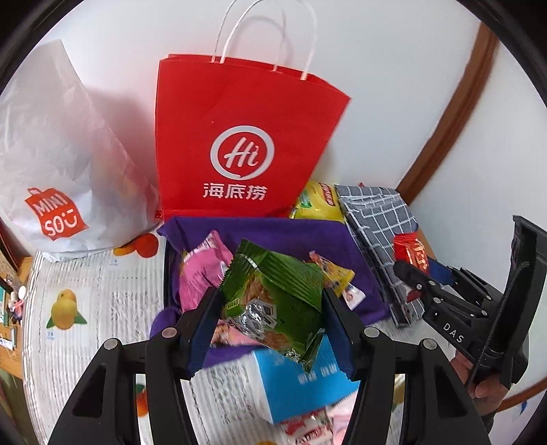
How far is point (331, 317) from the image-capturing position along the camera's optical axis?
8.9cm

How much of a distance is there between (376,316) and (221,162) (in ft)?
1.083

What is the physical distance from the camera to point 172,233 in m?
0.291

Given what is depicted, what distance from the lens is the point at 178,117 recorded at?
0.630 ft

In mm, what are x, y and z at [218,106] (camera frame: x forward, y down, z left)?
(196, -147, 58)

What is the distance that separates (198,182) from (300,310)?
0.244m

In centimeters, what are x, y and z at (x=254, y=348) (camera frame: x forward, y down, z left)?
(21.4, 12.4, 1.8)

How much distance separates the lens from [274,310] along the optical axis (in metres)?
0.096

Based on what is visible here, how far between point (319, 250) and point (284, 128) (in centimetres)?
23.3

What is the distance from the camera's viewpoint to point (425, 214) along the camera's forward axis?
556mm

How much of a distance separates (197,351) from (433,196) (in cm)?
73.4

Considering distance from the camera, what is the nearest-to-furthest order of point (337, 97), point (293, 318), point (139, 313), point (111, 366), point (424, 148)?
point (111, 366) → point (293, 318) → point (337, 97) → point (139, 313) → point (424, 148)

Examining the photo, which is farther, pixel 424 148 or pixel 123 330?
pixel 424 148

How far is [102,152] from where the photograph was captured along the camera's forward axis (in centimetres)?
17.6

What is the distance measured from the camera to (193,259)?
0.244m

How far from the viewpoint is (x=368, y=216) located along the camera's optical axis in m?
0.462

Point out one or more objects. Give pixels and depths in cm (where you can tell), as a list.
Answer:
- red paper bag (239, 137): 23.8 cm
- white plastic bag (51, 170)
- blue-and-white box (293, 380): 18.4 cm
- red packet (410, 254): 17.5 cm
- fruit-print mat (85, 308)
- green snack packet (273, 297): 9.5 cm

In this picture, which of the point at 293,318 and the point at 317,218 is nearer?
the point at 293,318
